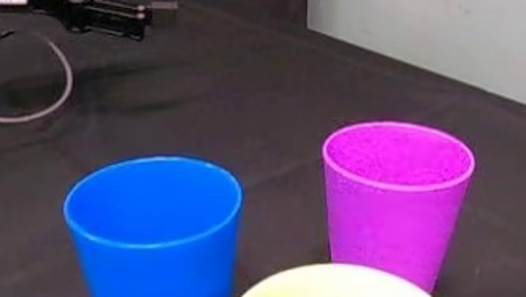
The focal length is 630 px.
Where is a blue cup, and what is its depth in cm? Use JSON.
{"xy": [152, 221], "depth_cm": 26.3}
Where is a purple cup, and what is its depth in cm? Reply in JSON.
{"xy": [396, 232], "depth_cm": 25.1}
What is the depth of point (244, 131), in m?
0.478
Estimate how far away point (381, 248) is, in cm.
25.7
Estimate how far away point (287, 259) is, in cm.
33.6
